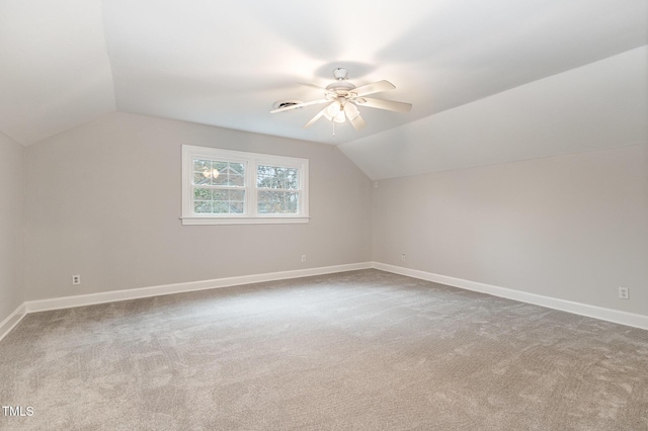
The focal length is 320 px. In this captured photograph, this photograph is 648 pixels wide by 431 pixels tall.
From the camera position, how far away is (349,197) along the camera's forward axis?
637 centimetres

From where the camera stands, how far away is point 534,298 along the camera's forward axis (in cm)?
411

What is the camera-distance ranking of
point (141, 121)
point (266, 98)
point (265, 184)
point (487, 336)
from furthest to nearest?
1. point (265, 184)
2. point (141, 121)
3. point (266, 98)
4. point (487, 336)

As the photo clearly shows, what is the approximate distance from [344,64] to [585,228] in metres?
3.37

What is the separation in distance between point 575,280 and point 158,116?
576cm

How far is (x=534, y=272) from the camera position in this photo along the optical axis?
13.6 ft

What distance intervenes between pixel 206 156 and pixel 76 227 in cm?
188

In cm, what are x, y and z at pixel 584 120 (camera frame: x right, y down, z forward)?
(275, -100, 333)

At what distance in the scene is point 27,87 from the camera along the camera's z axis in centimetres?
250

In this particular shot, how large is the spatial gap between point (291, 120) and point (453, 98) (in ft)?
7.03

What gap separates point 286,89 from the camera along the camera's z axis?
3.36 metres

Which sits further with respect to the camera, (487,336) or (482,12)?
(487,336)

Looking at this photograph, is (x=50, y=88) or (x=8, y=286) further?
(x=8, y=286)

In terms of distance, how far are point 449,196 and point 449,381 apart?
3564mm

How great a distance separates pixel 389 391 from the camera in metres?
2.08

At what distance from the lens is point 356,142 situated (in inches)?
224

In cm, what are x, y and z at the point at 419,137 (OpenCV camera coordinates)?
(145, -119, 478)

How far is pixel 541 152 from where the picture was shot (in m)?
3.98

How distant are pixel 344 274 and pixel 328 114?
3465 mm

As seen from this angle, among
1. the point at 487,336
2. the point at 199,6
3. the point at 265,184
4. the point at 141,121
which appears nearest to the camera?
the point at 199,6

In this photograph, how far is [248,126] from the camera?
4.84 metres

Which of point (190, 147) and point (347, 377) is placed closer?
point (347, 377)

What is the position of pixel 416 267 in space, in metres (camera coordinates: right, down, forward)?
(1.68, 0.95, 5.72)
